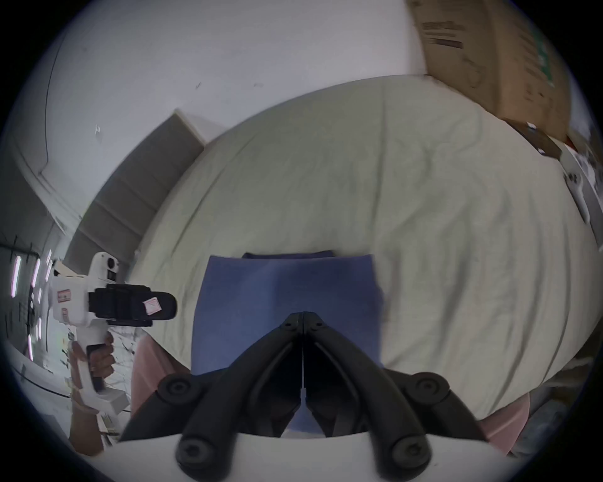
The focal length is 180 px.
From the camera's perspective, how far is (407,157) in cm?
25.0

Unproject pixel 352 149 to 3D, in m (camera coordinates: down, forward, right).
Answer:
(-0.183, 0.315, 0.101)

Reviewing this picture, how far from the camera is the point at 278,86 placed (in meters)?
0.739

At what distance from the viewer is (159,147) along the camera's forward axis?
0.733 meters

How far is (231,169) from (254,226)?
30.7 cm

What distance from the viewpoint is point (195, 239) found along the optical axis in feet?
1.242

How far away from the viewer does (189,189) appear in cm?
61.6

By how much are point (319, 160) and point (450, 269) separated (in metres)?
0.297

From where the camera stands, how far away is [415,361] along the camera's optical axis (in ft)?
0.397

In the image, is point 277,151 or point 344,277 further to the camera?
point 277,151

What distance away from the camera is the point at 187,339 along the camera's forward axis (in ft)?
0.777

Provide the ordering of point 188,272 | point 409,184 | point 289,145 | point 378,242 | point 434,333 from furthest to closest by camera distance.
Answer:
point 289,145, point 188,272, point 409,184, point 378,242, point 434,333

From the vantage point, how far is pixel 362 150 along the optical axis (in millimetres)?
301

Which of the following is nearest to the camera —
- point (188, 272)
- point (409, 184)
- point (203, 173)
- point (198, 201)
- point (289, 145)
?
point (409, 184)

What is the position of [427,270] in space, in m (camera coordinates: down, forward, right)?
(0.031, 0.161, 0.137)

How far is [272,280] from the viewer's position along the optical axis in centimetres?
20.1

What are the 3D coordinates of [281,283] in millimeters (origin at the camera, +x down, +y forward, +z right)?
(47, 195, -23)

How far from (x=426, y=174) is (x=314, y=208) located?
187 mm

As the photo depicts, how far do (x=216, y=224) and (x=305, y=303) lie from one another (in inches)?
11.47

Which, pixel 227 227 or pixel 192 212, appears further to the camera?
pixel 192 212

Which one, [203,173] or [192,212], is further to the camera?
[203,173]

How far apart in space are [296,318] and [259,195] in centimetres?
30.5

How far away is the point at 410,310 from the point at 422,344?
0.126 ft
